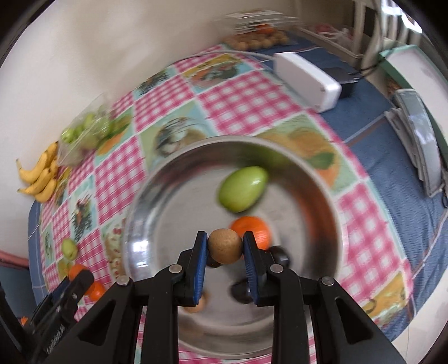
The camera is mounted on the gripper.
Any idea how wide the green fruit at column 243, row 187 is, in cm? 3.6 centimetres
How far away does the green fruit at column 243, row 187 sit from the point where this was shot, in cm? 15.9 centimetres
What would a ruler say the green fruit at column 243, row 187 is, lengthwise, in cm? 5.2 centimetres
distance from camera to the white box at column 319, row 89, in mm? 166 millimetres
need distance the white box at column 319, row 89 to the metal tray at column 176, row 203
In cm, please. 23.6 centimetres
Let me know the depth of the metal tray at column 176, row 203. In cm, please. 20.3 centimetres
